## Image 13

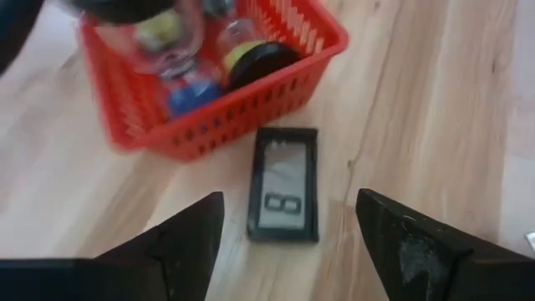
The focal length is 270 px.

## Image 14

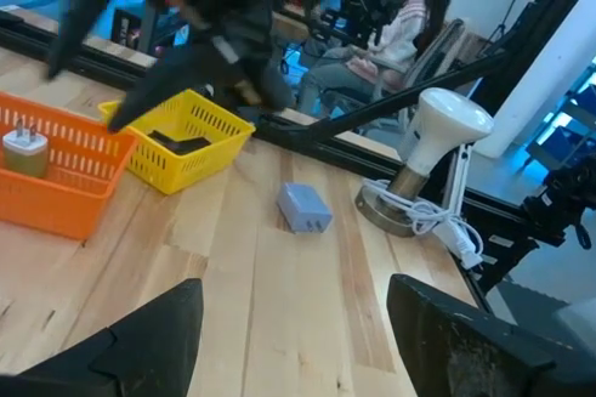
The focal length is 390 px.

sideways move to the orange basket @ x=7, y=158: Left: 23.3 cm
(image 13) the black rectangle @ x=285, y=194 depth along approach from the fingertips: 2.9 cm
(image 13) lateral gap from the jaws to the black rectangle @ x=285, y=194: Left: 0.2 cm
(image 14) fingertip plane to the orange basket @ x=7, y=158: 23.7 cm
